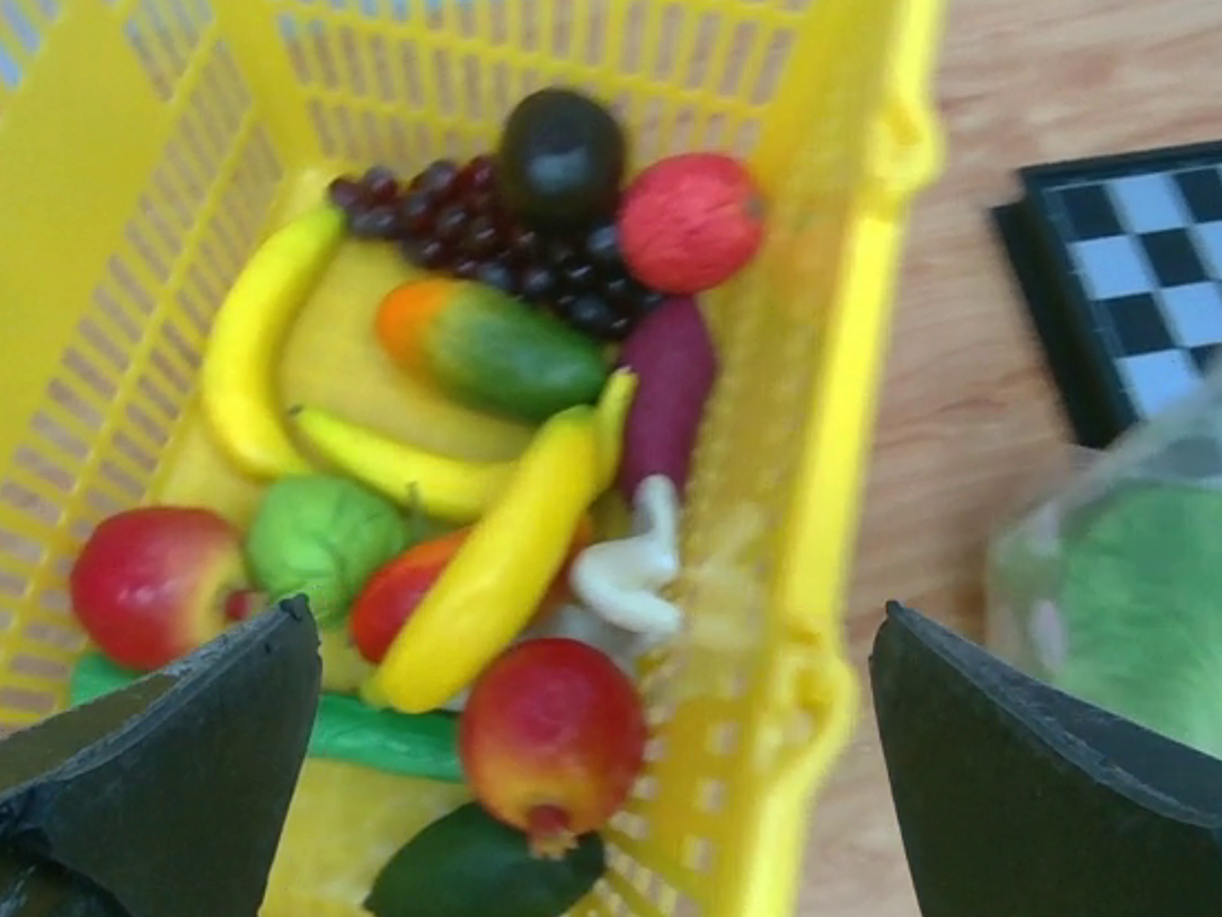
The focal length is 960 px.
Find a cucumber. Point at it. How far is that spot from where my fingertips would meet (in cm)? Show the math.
Where the fingertips would meet: pixel (596, 622), depth ≈ 14.9 cm
Cucumber: pixel (467, 889), depth ≈ 37.4 cm
Ahead = object depth − fingertip depth = 37.4 − 14.9 = 22.5 cm
Right of the fingertips ≈ -5.3 cm
Down from the fingertips ≈ 13.2 cm
Distance = √(ahead² + right² + down²) = √(22.5² + (-5.3)² + 13.2²) = 26.6 cm
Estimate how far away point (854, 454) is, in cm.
25.1
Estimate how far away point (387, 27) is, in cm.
43.6
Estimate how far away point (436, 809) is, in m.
0.43
